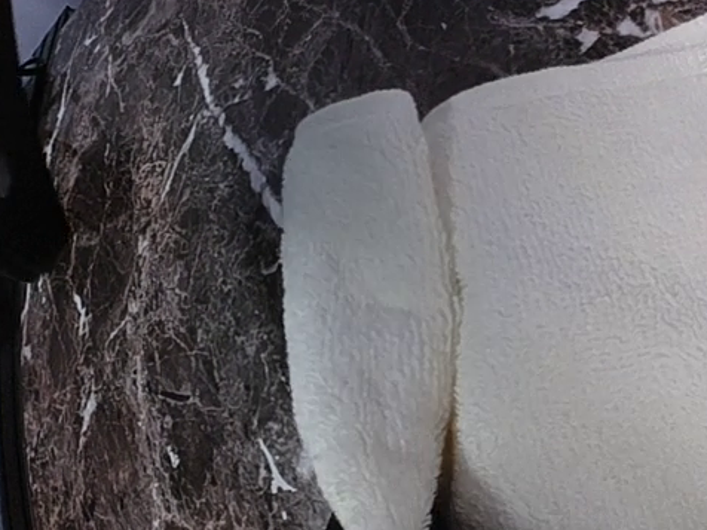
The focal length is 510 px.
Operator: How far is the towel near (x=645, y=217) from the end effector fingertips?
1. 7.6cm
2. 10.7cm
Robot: 1
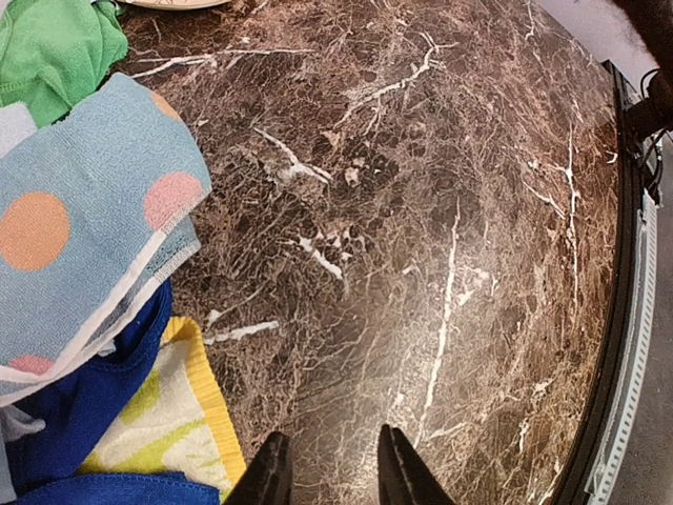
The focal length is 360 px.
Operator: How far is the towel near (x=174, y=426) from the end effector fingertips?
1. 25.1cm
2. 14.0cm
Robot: 2
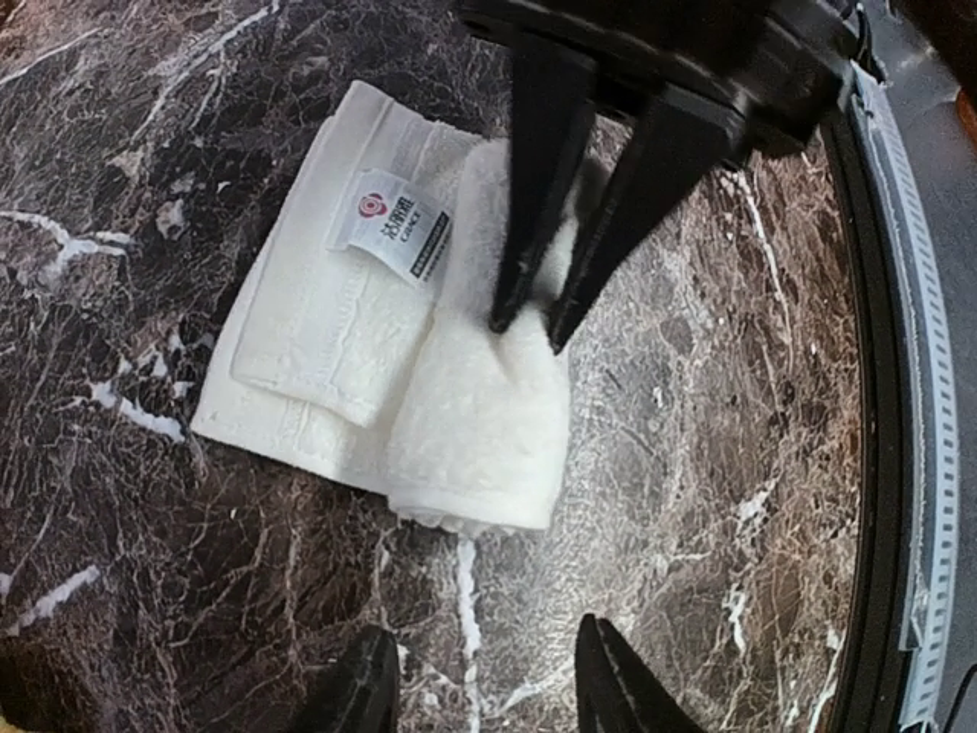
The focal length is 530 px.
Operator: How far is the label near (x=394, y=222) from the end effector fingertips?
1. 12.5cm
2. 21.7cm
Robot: 1
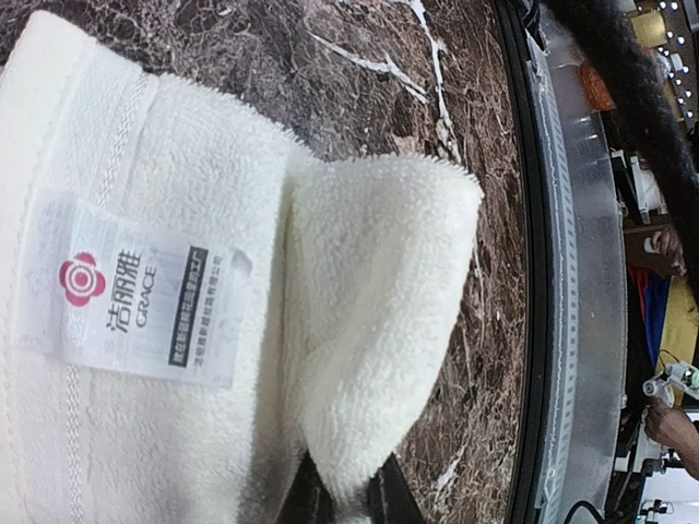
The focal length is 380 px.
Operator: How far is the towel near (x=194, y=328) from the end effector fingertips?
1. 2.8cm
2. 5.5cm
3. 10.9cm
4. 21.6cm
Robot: 2
